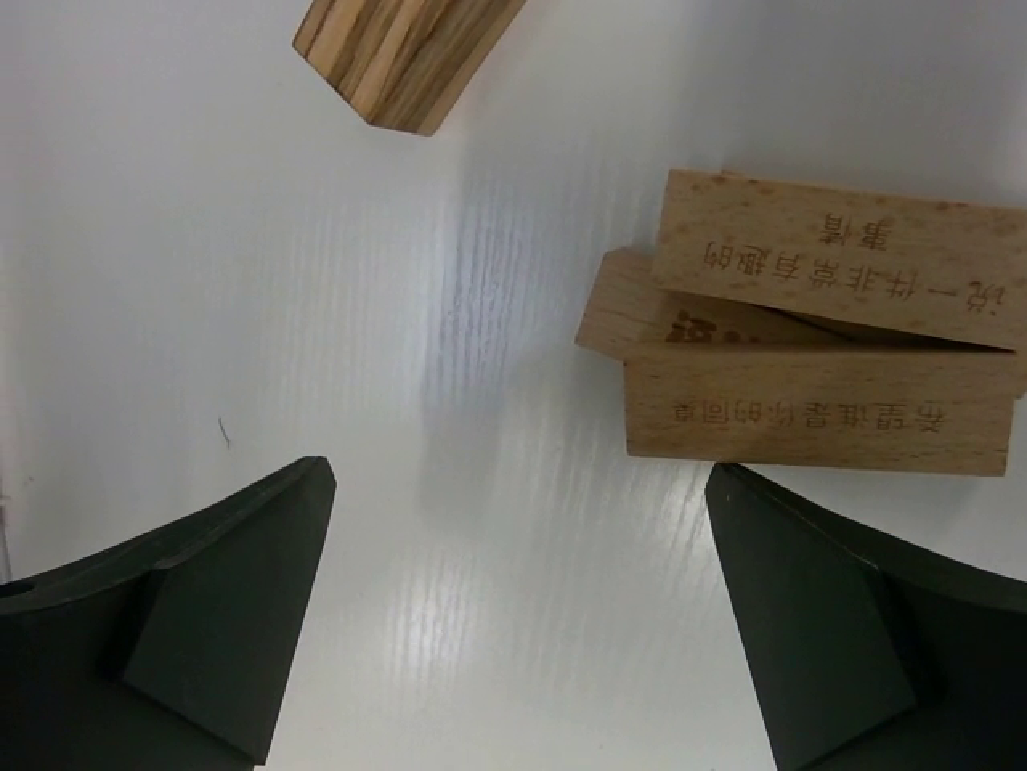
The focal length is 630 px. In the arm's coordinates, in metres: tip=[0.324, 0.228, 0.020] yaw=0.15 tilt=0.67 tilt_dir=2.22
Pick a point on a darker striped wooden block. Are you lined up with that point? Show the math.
Darker striped wooden block: pixel (401, 60)
Spot straight below the gripper: (561, 433)
Gap right in the picture ≈ -0.029 m
Gap up in the picture ≈ 0.094 m
Picture right, in the arm's axes = (cos(yaw), sin(yaw)) = (cos(0.15), sin(0.15)) = (0.989, 0.149)
Picture up, in the arm's axes = (-sin(yaw), cos(yaw)) = (-0.149, 0.989)
Move = gap right × picture right + gap up × picture up = -0.029 × (0.989, 0.149) + 0.094 × (-0.149, 0.989) = (-0.043, 0.089) m
Target = tip + move = (0.324, 0.228) + (-0.043, 0.089) = (0.281, 0.317) m
Distance to move = √((-0.043)² + 0.089²) = 0.099 m
Lined up (within 0.02 m)? 0.099 ≥ 0.02, so no
